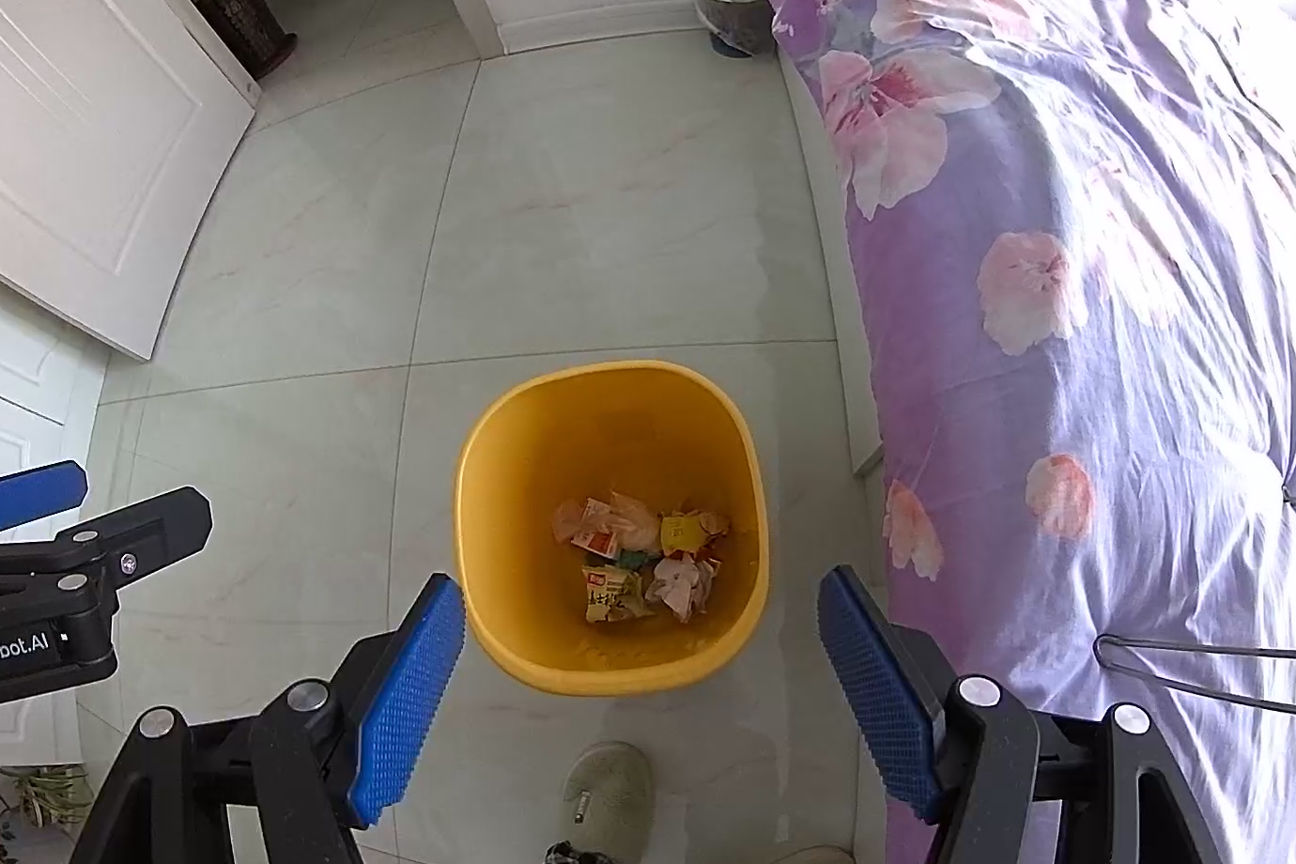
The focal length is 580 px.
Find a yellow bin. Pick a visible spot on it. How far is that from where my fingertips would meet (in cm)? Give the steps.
Where the fingertips would meet: at (651, 587), depth ≈ 12.9 cm
Yellow bin: at (497, 468), depth ≈ 44.2 cm
Ahead = object depth - fingertip depth = 44.2 - 12.9 = 31.3 cm
Right of the fingertips ≈ -11.8 cm
Down from the fingertips ≈ -0.5 cm
Straight-line distance = √(ahead² + right² + down²) = √(31.3² + (-11.8)² + (-0.5)²) = 33.5 cm
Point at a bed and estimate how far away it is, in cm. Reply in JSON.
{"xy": [1116, 281], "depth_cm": 25.5}
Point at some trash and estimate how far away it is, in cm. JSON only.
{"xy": [640, 556], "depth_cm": 55.8}
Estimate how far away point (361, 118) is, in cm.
109.7
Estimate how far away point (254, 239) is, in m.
1.028
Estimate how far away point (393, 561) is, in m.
0.774
